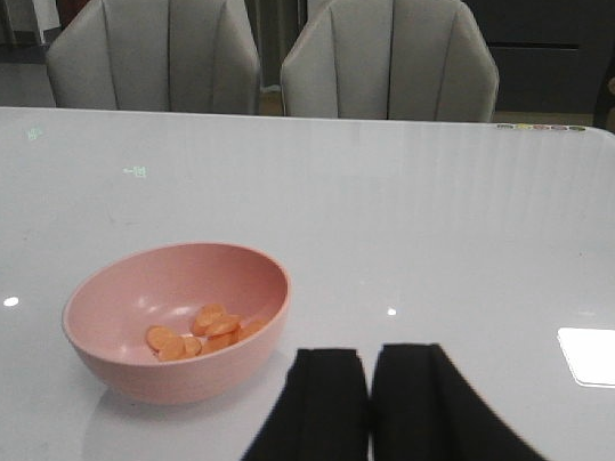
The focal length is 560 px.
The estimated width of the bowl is 12.6 cm.
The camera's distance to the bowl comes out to 40.6 cm.
